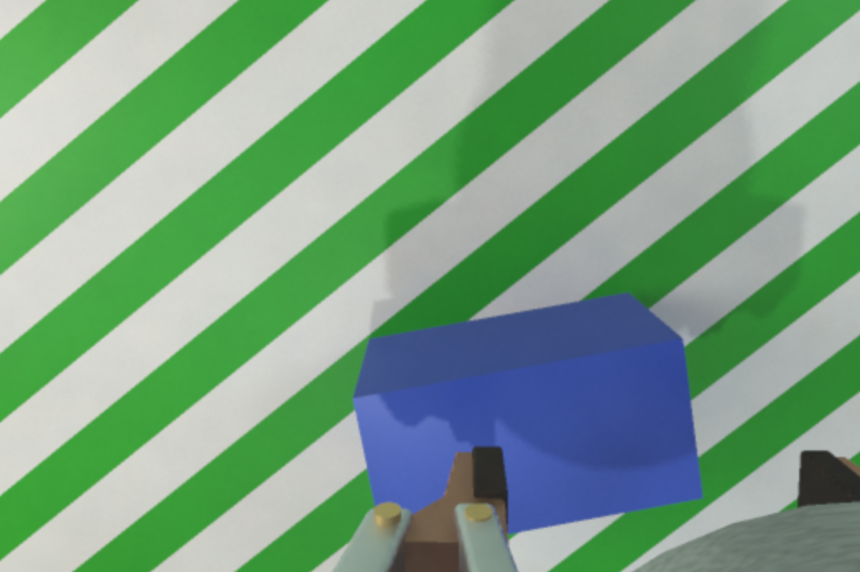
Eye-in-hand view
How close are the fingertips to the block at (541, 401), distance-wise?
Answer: 3.6 centimeters
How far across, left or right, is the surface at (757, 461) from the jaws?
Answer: 6.1 centimeters to the right
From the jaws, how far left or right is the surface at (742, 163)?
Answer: 4.9 centimeters to the right
